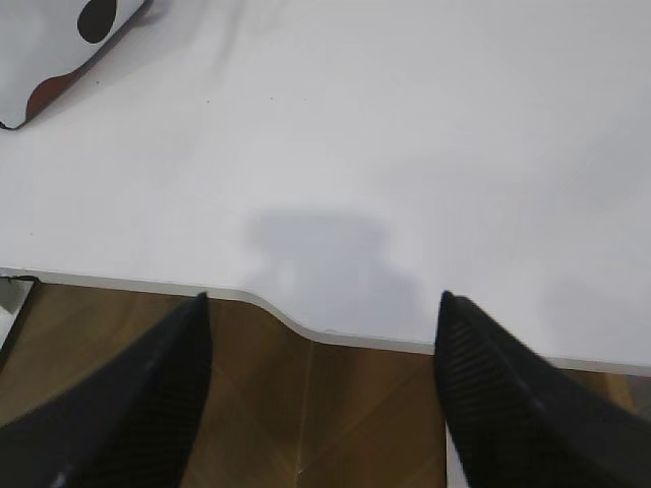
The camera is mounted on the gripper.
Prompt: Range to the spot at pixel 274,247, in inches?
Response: Approximately 14.2 inches.

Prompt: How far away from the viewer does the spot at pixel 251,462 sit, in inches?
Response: Close to 40.5 inches.

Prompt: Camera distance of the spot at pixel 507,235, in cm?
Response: Maybe 37.5 centimetres.

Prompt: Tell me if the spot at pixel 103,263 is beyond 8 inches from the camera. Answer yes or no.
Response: yes

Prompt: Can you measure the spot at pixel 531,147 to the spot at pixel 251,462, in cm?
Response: 87.9 centimetres or so.

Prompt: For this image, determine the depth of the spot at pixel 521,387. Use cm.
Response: About 8.0 centimetres from the camera.

